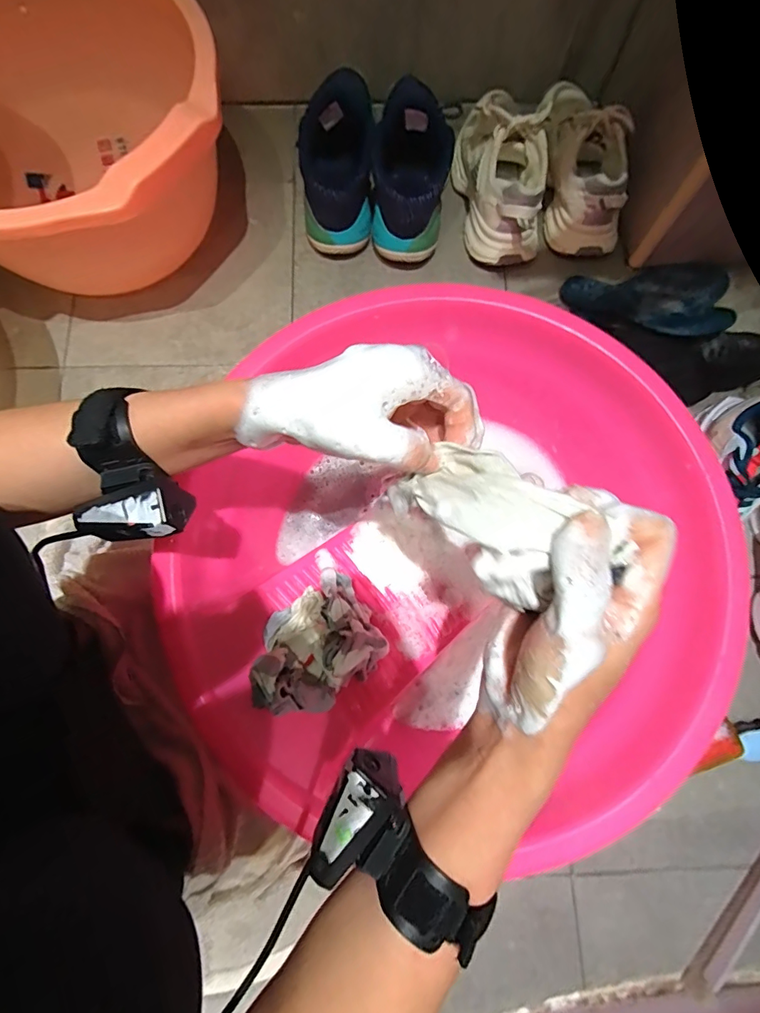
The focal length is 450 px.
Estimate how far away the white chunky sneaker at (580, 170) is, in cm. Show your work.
Edge pixels: (572, 84), (572, 256)
True size across the line of sight ~ 23.6 cm
Size in the image = 256 - 84 = 172 px
Distance = focal length * true size / size in the image = 450 * 23.6 / 172 = 61.7 cm
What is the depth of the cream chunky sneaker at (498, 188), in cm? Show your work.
Edge pixels: (498, 89), (498, 267)
True size across the line of sight ~ 24.3 cm
Size in the image = 267 - 89 = 178 px
Distance = focal length * true size / size in the image = 450 * 24.3 / 178 = 61.4 cm
